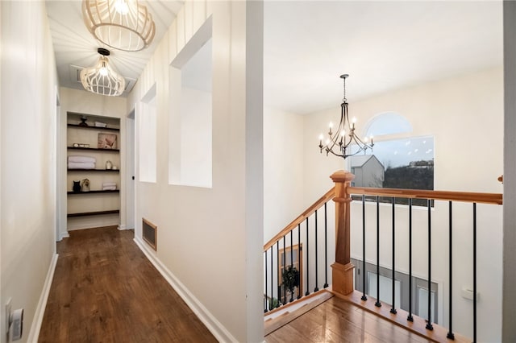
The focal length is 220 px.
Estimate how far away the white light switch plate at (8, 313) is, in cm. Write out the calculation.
Edge pixels: (8, 298), (7, 332)
True span ≈ 15.7 cm
Apparent span = √((8 − 7)² + (332 − 298)²) = 34 px
Depth = focal length × true span / apparent span = 220 × 15.7 / 34 = 101.6 cm
